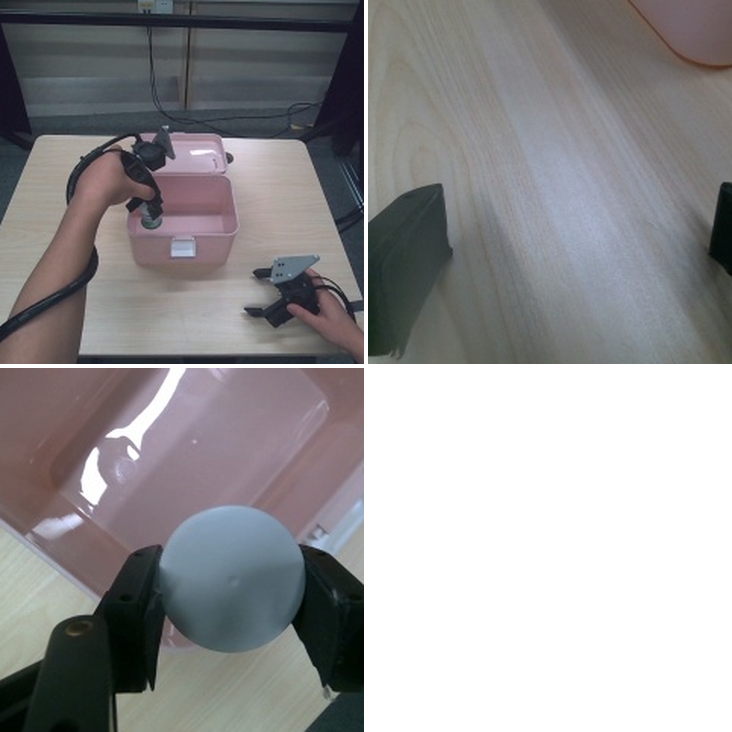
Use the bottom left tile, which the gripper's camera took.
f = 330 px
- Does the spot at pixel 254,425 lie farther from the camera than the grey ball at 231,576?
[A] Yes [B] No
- A
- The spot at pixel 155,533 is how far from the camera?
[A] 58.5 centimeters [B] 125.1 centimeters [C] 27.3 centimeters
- C
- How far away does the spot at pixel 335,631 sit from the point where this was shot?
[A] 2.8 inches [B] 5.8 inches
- A
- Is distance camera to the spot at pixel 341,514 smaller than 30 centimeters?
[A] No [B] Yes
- B
